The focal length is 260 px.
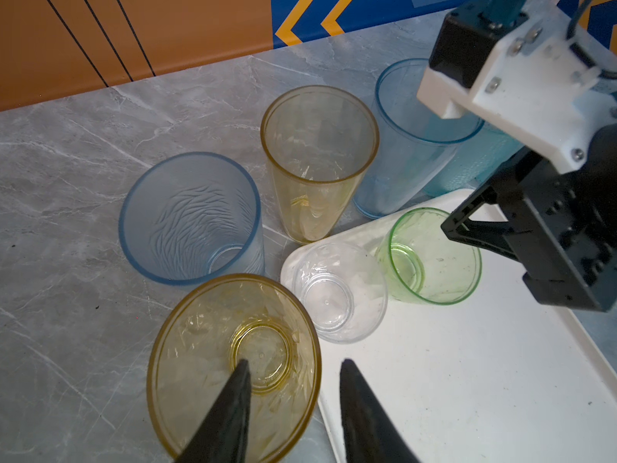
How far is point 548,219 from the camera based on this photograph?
0.12 meters

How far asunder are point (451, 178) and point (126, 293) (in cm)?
36.7

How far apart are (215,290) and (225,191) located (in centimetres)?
8.5

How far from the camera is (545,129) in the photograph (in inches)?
4.97

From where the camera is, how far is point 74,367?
237 millimetres

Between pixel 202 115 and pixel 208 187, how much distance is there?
214 millimetres

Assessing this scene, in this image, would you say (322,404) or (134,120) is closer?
(322,404)

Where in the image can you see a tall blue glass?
[404,160]

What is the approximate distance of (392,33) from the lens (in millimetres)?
450

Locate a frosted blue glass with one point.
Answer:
(192, 216)

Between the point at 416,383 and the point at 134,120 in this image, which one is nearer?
the point at 416,383

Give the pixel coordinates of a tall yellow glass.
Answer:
(316, 160)

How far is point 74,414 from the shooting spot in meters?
0.23

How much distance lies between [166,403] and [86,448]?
7.22 inches

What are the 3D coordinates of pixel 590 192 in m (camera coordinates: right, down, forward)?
(0.127, -0.017, 0.123)

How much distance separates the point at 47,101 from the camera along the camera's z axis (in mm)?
351

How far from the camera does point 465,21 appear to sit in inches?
5.20

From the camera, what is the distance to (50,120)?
338mm

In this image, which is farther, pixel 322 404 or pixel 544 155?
pixel 322 404

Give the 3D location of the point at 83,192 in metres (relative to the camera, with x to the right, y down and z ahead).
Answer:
(-0.275, -0.045, 0.303)

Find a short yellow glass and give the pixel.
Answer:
[216,344]
